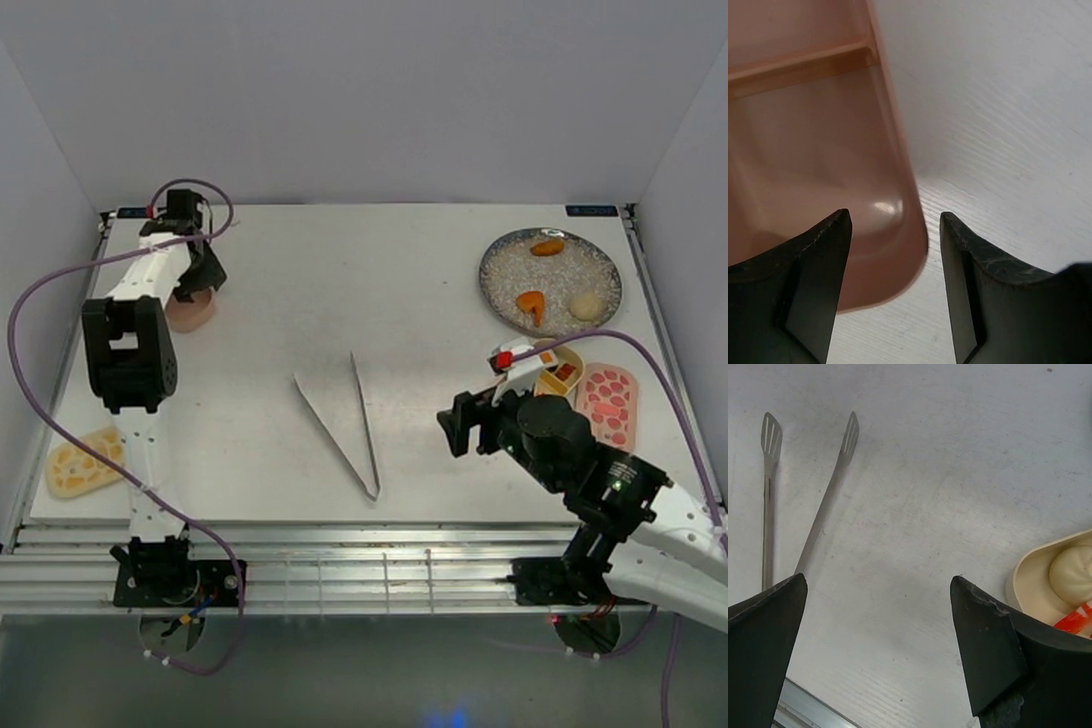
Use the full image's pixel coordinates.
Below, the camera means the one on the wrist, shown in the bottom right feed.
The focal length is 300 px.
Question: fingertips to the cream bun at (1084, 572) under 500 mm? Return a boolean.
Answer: True

